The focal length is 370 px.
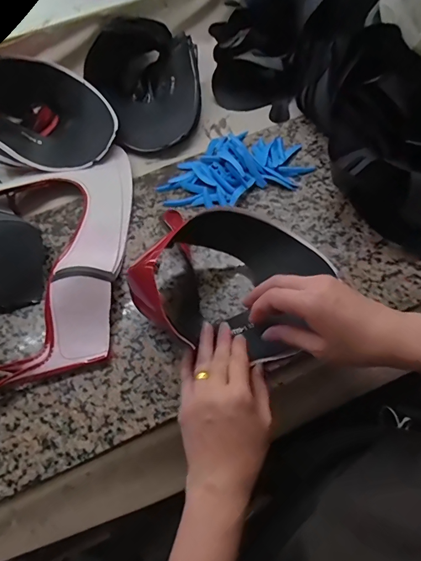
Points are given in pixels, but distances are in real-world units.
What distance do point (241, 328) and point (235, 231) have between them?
0.385ft

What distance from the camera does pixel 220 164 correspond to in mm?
533

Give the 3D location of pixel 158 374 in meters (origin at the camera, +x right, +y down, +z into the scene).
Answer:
(-0.056, 0.101, 0.403)

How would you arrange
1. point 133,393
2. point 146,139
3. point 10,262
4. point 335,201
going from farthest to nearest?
point 146,139, point 335,201, point 10,262, point 133,393

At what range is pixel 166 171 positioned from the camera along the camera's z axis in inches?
21.75

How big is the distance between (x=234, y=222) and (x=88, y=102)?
0.352 metres

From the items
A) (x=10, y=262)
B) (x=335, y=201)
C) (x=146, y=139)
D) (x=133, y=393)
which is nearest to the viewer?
(x=133, y=393)

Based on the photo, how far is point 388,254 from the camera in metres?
0.450

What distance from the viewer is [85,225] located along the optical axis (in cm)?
48.8

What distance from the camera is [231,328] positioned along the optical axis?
1.346 ft

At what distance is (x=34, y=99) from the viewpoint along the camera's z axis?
643 millimetres

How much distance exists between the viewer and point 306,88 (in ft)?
1.824

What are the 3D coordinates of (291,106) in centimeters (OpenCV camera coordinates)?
(13.1, -28.0, 59.9)

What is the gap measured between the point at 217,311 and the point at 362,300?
167 mm

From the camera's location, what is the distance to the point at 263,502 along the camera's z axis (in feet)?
1.243

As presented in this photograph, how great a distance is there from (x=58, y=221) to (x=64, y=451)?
0.304m

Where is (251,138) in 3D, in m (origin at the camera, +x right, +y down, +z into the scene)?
(0.063, -0.218, 0.569)

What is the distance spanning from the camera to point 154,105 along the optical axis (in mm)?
604

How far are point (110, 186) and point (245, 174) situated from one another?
193 millimetres

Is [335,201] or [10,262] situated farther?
[335,201]

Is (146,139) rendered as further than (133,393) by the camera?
Yes

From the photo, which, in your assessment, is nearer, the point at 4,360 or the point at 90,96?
the point at 4,360

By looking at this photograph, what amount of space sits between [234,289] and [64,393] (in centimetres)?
22.2
